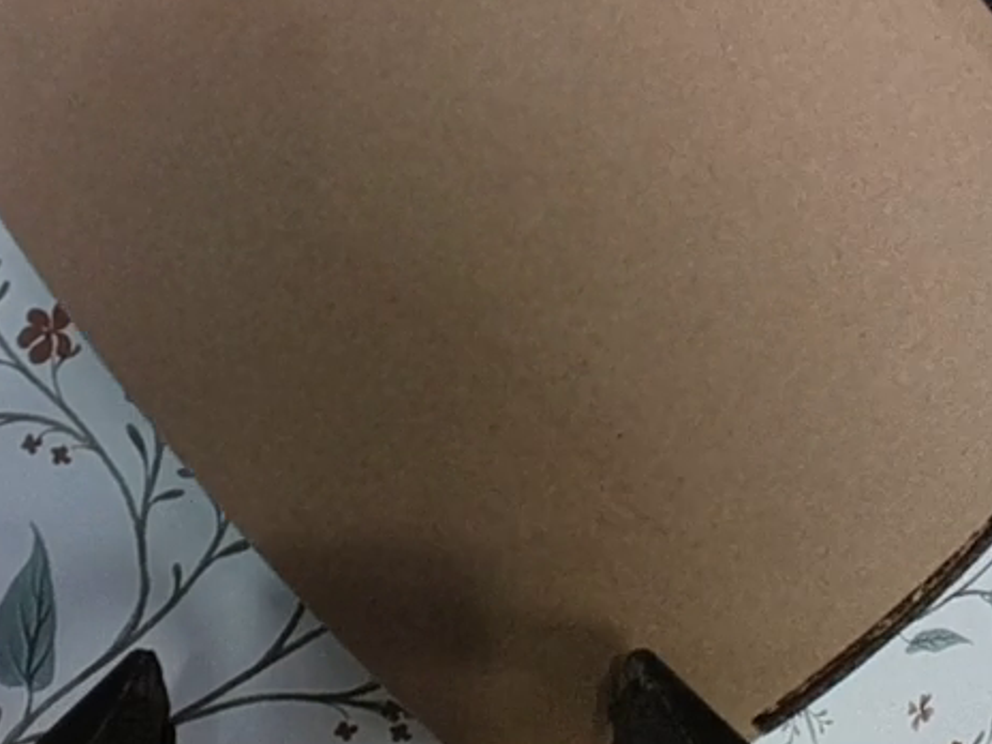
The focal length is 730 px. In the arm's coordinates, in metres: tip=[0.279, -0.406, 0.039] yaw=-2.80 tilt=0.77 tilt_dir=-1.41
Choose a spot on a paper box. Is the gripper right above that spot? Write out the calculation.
Paper box: pixel (563, 208)
Going straight down, the gripper lands at: (370, 673)
Gap right in the picture ≈ 0.019 m
Gap up in the picture ≈ 0.064 m
Picture right, in the arm's axes = (cos(yaw), sin(yaw)) = (cos(-2.80), sin(-2.80)) = (-0.942, -0.335)
Picture up, in the arm's axes = (-sin(yaw), cos(yaw)) = (0.335, -0.942)
Move = gap right * picture right + gap up * picture up = 0.019 * (-0.942, -0.335) + 0.064 * (0.335, -0.942) = (0.004, -0.067) m
Target = tip + move = (0.279, -0.406) + (0.004, -0.067) = (0.283, -0.473) m
Distance to move = sqrt(0.004^2 + (-0.067)^2) = 0.067 m
Lined up (within 0.02 m)? 0.067 >= 0.02, so no
